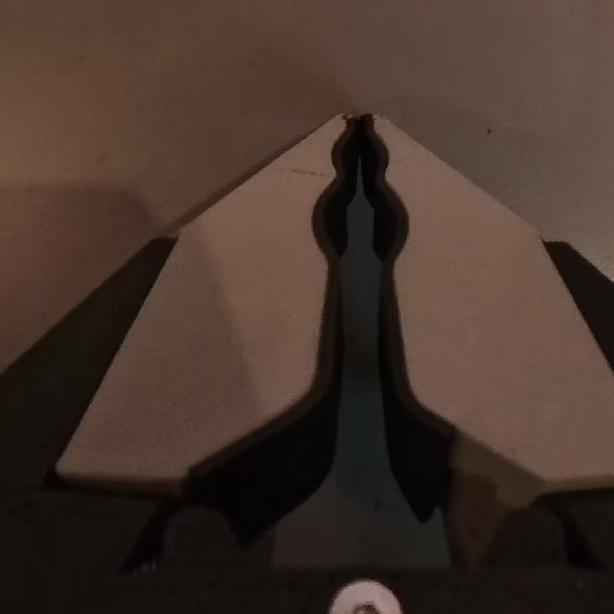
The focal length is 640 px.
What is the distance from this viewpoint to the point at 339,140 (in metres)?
0.118

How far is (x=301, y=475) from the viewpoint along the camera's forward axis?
0.257 feet

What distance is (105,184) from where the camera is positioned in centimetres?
15.4

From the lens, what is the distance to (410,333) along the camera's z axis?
8.2 cm

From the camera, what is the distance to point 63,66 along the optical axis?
157 mm
